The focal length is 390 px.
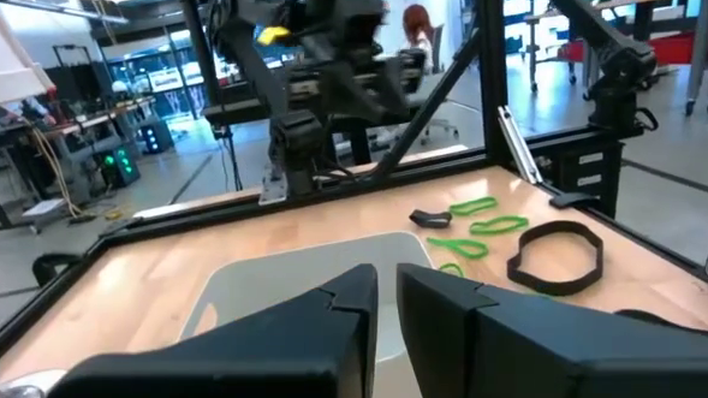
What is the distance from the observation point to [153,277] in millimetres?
551

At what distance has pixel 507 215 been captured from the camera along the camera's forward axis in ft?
1.737

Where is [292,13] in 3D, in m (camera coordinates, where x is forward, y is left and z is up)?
(0.510, 0.080, 0.241)

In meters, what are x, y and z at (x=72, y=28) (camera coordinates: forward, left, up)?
(4.190, 3.074, 1.864)

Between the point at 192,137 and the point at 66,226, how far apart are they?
178.0 centimetres

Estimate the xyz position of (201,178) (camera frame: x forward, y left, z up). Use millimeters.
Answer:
(3646, 1444, 192)

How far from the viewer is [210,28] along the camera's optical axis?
0.725 meters

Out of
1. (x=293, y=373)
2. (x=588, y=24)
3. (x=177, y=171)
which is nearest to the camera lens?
(x=293, y=373)

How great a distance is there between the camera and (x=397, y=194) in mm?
682

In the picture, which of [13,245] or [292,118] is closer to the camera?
[292,118]

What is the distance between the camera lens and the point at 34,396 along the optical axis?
1.002 feet

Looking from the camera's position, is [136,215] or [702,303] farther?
[136,215]

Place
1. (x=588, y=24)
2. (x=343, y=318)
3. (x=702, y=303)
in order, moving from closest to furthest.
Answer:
(x=343, y=318), (x=702, y=303), (x=588, y=24)

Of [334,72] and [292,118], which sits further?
[292,118]

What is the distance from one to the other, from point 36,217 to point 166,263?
3.813m

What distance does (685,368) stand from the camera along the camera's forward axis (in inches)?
1.55

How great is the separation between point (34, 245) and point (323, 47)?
3769 millimetres

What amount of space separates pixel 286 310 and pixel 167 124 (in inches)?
198.98

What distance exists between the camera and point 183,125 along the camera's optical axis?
4600 millimetres

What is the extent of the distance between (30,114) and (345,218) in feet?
14.371

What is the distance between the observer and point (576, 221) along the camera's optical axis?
49.0cm

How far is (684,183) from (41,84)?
10.045ft

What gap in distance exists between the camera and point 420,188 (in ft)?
2.253
